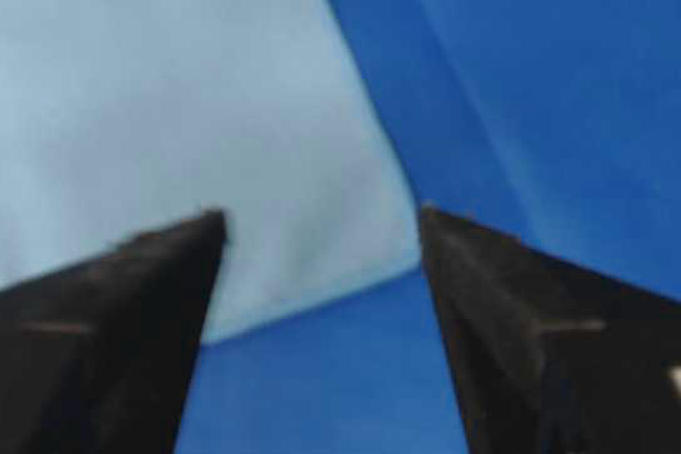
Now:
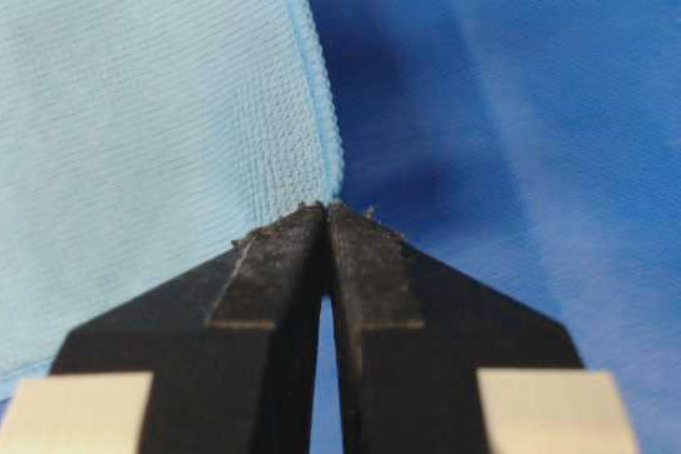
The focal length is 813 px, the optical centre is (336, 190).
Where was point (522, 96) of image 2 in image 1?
[506, 138]
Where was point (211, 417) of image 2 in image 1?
on the gripper
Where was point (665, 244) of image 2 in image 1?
[617, 225]
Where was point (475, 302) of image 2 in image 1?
on the gripper
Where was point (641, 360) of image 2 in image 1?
hidden
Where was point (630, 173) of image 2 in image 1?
[586, 181]
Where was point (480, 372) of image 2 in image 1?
on the gripper
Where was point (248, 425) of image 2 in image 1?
on the gripper
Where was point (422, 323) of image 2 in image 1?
on the gripper
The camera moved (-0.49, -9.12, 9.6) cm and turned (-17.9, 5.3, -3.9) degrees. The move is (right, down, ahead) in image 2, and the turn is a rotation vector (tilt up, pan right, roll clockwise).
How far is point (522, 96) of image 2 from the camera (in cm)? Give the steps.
Same point in image 1: (506, 138)
Lens distortion: small
Without the rotation = (506, 138) rotated by (17.9, -5.3, 3.9) degrees = (450, -118)
Parallax in y = -118 - 96 = -214 px
Pixels from centre = -118 - 190 = -308 px
Depth = (focal length * move down - pixels from centre * move ahead) / parallax = (813 * (-9.12) - (-308) * 9.6) / (-214) = (-7414.56 - (-2956.8)) / (-214) = -4457.76 / (-214) = 20.8 cm
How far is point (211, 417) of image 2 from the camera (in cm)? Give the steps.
Same point in image 1: it moves with the camera, so can't triangulate
Depth by eye ≈ 7.7 cm
